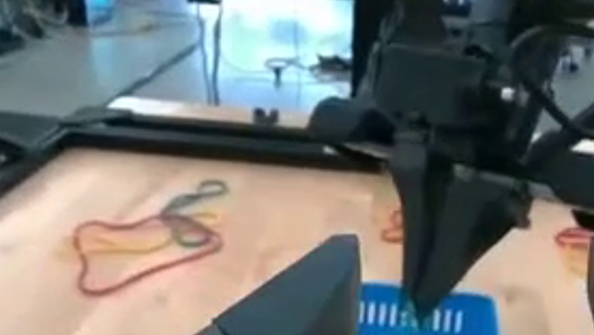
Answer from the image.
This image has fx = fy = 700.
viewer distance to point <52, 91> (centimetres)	365.9
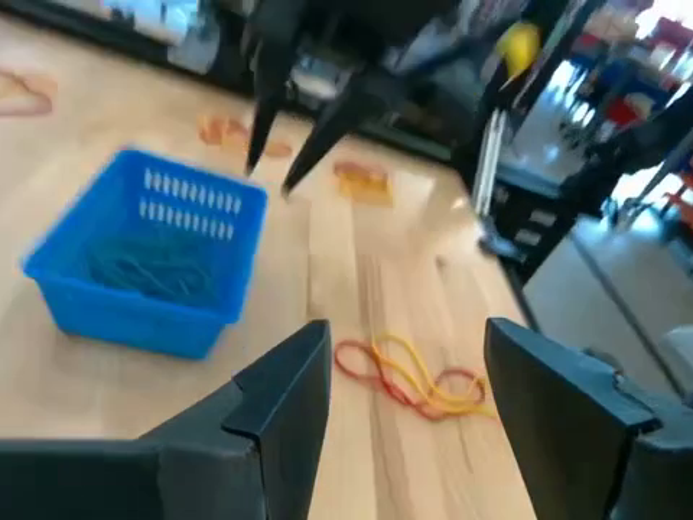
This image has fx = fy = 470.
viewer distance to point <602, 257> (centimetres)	282.3
